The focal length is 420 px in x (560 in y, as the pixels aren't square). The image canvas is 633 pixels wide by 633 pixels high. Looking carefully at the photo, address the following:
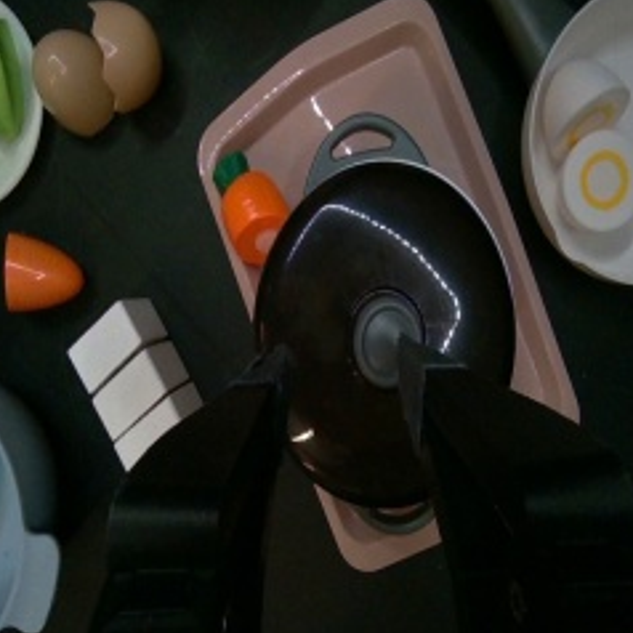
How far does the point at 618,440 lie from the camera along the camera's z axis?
0.257m

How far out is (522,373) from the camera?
0.857ft

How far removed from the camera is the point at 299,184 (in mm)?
268

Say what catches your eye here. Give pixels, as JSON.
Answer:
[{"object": "black lid", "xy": [368, 296]}, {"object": "pink tray", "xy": [456, 128]}]

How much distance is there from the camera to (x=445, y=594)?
10.68 inches
